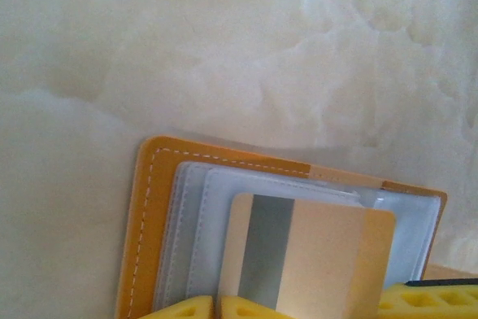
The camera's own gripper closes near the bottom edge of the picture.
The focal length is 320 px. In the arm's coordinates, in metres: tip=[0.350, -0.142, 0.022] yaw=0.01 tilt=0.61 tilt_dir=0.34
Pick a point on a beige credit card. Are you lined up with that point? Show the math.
Beige credit card: at (309, 260)
Going straight down, the gripper lands at: (198, 295)
Error right in the picture ≈ 0.024 m
Error up in the picture ≈ 0.015 m
Picture right, in the arm's axes = (cos(yaw), sin(yaw)) = (cos(0.01), sin(0.01)) = (1.000, 0.010)
Picture up, in the arm's axes = (-sin(yaw), cos(yaw)) = (-0.010, 1.000)
Move = error right × picture right + error up × picture up = 0.024 × (1.000, 0.010) + 0.015 × (-0.010, 1.000) = (0.024, 0.015) m
New position = tip + move = (0.350, -0.142) + (0.024, 0.015) = (0.374, -0.127) m
Distance to move = √(0.024² + 0.015²) = 0.028 m
Lined up (within 0.02 m)? 0.028 ≥ 0.02, so no
